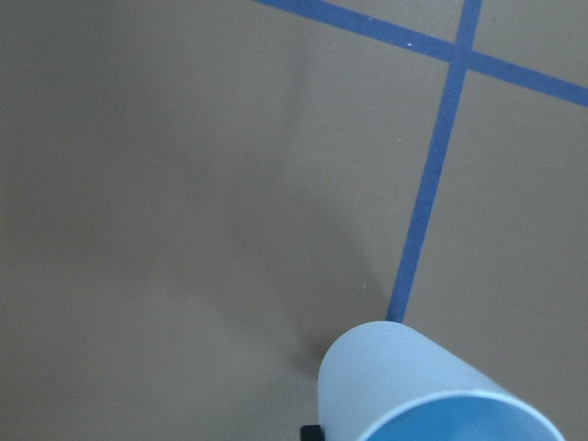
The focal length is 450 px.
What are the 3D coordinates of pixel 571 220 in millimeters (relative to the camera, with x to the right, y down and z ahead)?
(133, 0, 252)

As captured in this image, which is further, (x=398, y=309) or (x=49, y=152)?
(x=398, y=309)

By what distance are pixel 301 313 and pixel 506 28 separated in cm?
18.3

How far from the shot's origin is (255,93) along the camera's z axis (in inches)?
8.46

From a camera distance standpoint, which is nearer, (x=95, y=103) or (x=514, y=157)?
(x=95, y=103)

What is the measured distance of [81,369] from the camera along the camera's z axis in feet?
0.694

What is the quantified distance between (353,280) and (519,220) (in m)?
0.098

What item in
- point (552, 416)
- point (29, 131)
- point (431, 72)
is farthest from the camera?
point (552, 416)

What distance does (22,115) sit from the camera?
0.649 feet

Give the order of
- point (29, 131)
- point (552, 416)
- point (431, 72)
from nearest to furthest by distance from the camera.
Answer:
point (29, 131)
point (431, 72)
point (552, 416)

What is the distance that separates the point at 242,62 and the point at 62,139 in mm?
88

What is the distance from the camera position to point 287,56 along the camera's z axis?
21.6cm

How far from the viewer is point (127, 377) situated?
0.708 ft

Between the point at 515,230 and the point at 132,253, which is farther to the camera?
the point at 515,230

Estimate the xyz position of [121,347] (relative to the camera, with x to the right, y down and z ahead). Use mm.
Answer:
(-101, 61, 214)

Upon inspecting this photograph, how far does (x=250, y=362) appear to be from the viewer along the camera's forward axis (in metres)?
0.226

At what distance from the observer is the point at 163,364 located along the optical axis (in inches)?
8.60

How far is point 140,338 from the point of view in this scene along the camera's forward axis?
215mm

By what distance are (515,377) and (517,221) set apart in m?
0.089

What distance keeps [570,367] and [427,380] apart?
0.530 ft

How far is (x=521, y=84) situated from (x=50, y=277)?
0.253 meters

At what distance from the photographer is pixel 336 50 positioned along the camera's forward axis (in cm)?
22.0

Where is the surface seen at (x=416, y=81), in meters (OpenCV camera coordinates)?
(0.042, -0.071, 0.229)
